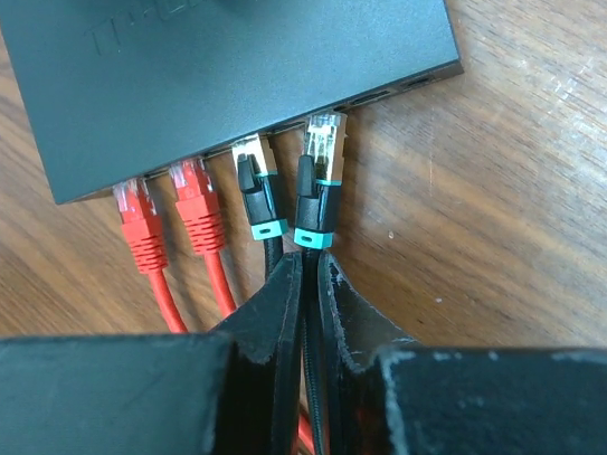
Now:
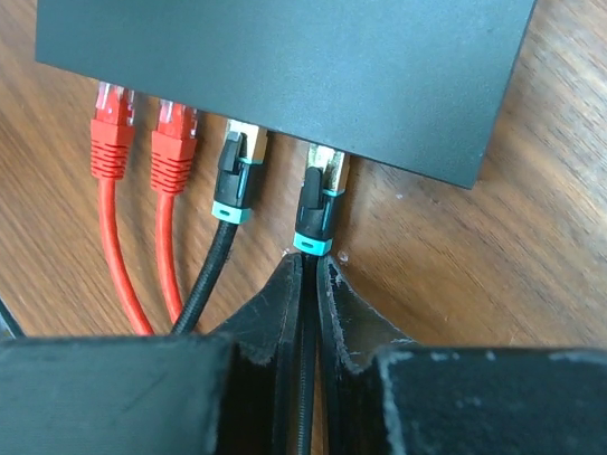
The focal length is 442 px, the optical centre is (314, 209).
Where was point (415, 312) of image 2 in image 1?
hidden
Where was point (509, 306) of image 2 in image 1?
hidden
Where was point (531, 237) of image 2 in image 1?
[573, 314]
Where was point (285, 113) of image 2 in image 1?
moved
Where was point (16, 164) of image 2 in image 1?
[65, 326]
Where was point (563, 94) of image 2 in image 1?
[567, 183]
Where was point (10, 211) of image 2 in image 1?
hidden
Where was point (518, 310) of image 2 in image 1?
hidden
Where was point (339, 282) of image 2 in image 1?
on the gripper
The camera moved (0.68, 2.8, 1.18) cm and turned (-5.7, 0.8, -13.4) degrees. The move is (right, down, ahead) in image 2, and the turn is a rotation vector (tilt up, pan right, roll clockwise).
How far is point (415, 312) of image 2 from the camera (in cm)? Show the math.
Match in image 1: hidden, so can't triangulate
Depth: about 14.3 cm
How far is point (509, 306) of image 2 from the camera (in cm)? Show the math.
Match in image 1: hidden, so can't triangulate
Depth: about 13.1 cm
